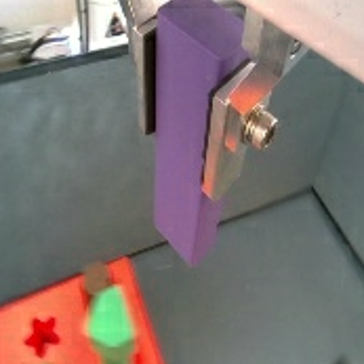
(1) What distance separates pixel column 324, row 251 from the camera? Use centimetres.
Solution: Approx. 50.7cm
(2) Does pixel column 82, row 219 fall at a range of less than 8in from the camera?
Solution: No
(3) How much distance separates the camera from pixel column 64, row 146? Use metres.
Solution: Approx. 0.435m
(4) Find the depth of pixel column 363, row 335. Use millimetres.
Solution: Approx. 437mm
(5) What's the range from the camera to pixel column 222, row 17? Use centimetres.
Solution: Approx. 12.8cm
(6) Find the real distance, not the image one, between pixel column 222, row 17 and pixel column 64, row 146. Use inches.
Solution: Approx. 13.9in
